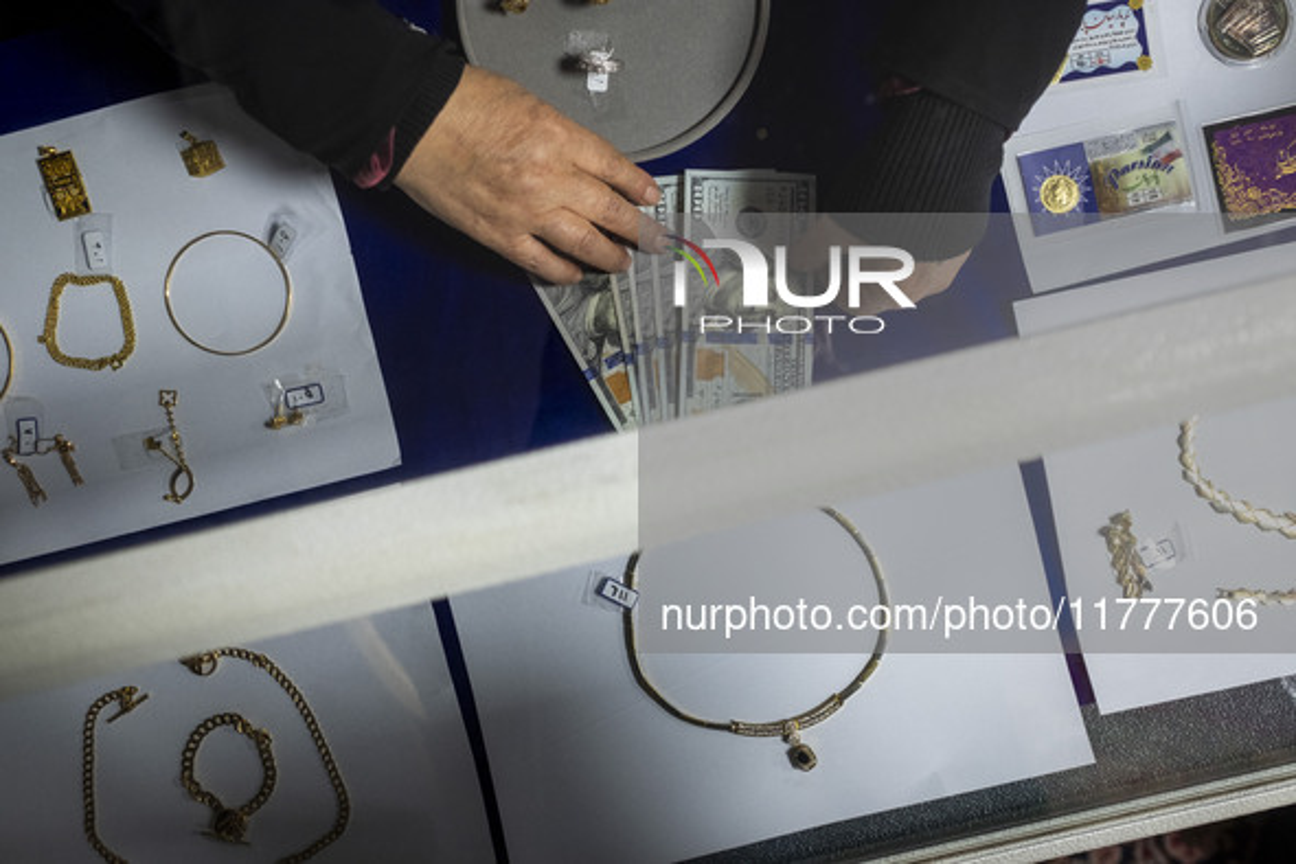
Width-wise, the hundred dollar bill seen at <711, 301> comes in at 5.5cm.
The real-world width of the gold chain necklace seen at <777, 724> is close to 13.1cm.
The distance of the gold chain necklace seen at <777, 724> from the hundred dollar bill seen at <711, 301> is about 21.9cm.
